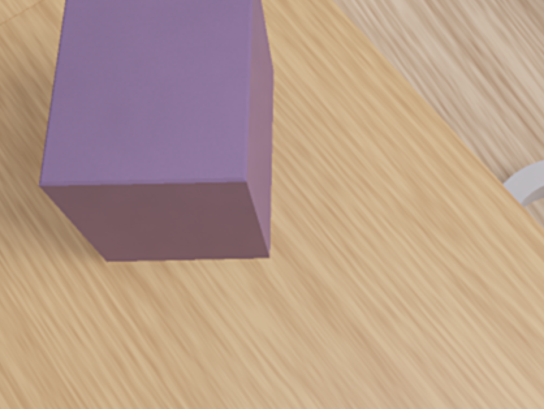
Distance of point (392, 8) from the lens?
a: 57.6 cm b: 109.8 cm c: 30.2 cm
a
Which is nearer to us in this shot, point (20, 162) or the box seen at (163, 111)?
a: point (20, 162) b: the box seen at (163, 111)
b
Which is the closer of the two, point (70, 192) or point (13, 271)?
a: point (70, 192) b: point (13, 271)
a
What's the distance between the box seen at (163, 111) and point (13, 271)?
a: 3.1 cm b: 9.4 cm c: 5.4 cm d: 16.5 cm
b
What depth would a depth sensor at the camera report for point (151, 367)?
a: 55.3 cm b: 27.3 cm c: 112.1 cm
b
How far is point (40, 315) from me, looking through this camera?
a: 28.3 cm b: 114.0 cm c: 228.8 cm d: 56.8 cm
a
